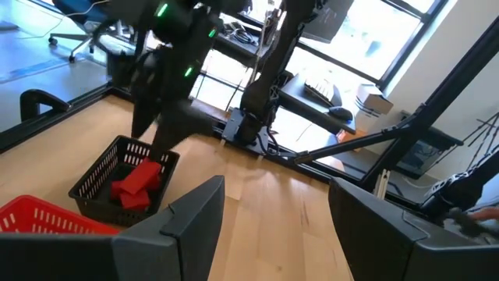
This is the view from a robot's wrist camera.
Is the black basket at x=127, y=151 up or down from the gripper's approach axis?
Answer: Down
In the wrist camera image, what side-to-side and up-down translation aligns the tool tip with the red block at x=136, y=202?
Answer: Left: 19.1 centimetres, down: 16.5 centimetres
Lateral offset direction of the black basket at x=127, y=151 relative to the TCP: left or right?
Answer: Left
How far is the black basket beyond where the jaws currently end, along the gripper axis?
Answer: 33.5 centimetres
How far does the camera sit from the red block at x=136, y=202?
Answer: 39.1 centimetres
